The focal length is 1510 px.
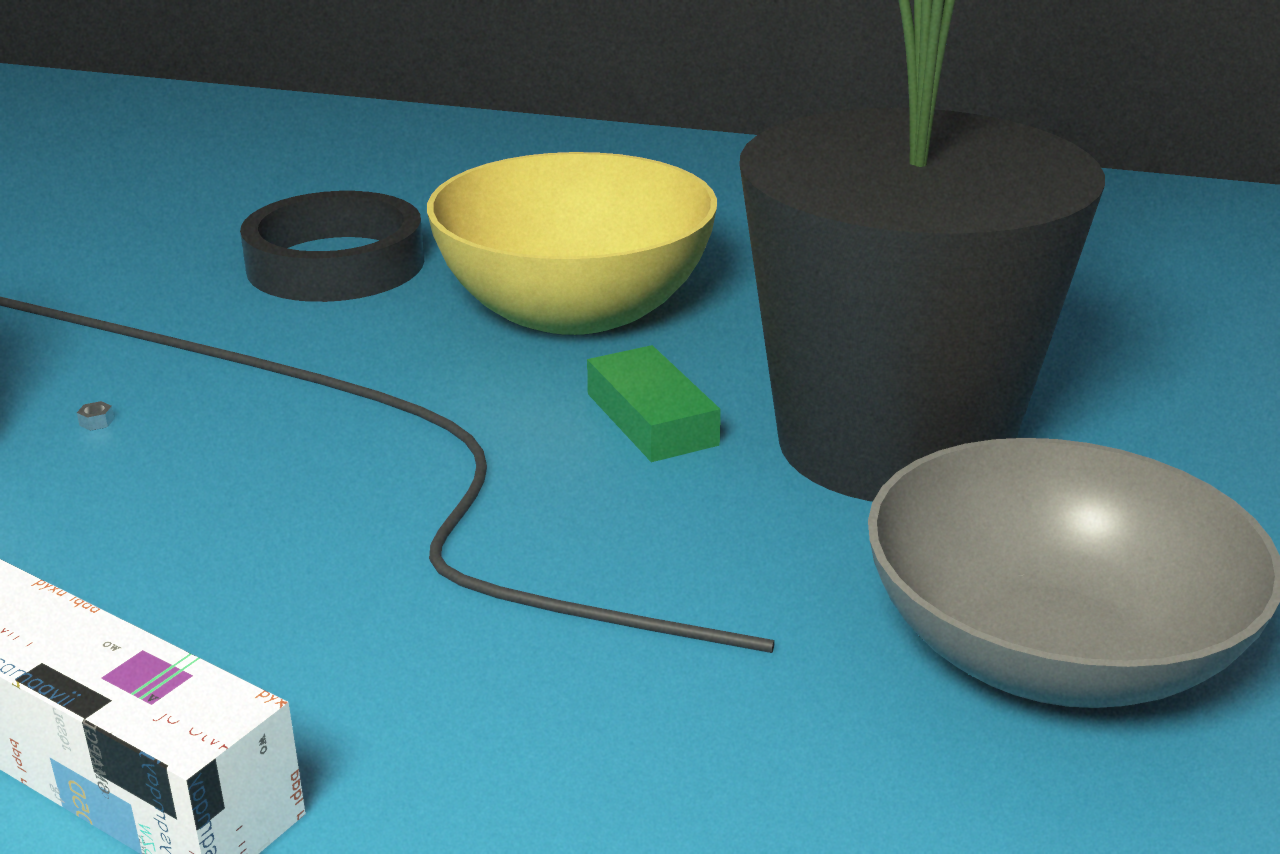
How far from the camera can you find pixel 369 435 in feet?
2.133

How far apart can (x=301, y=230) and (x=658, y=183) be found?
20.3 cm

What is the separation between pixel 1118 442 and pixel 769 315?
0.556 feet

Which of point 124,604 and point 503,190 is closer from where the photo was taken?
point 124,604

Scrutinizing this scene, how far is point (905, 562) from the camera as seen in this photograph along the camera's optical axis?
0.533m

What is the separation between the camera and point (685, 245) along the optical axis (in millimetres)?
697

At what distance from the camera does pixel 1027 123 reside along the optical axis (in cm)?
93.6

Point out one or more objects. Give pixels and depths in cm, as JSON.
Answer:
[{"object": "nut", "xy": [95, 415], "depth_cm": 65.2}]

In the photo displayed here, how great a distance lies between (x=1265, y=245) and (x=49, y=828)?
2.233ft

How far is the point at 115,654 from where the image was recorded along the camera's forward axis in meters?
0.448

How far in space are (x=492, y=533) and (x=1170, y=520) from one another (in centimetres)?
25.2

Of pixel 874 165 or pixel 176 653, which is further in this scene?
pixel 874 165

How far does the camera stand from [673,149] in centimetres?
96.6

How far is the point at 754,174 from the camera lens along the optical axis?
1.876 feet

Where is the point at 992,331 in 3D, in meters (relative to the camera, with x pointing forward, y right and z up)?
(0.552, 0.129, 0.035)

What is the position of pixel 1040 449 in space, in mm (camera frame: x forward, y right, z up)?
(560, 149, -8)

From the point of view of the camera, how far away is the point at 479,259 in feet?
2.254

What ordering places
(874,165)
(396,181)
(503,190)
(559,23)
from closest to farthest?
(874,165)
(503,190)
(396,181)
(559,23)
